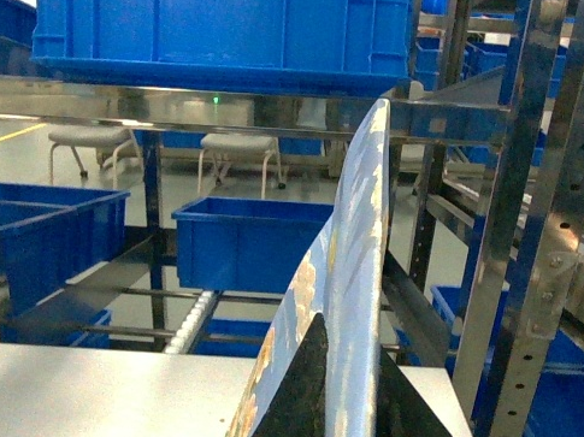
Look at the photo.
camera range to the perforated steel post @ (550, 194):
57.9 cm
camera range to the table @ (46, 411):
54.3 cm
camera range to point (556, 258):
60.0 cm
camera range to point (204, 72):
51.9 cm
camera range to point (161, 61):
51.4 cm
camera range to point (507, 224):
56.2 cm
